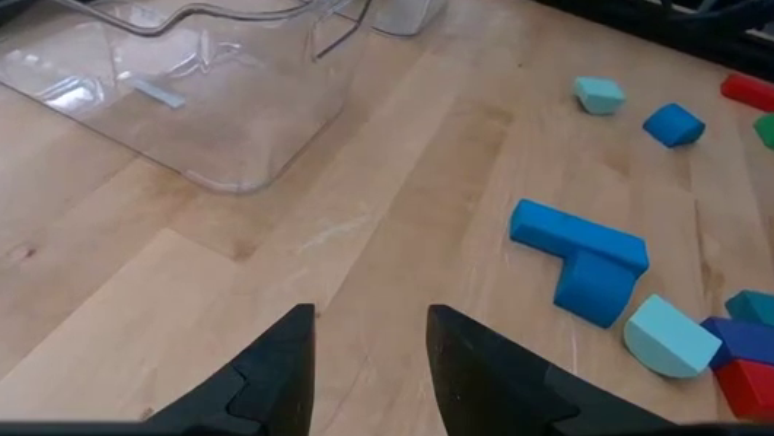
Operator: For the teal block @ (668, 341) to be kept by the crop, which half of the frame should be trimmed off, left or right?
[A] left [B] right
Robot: A
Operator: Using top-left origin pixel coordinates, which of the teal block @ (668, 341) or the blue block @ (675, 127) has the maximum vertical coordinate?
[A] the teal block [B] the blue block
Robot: A
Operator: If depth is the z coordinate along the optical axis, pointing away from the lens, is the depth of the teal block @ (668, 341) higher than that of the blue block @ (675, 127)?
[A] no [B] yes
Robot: A
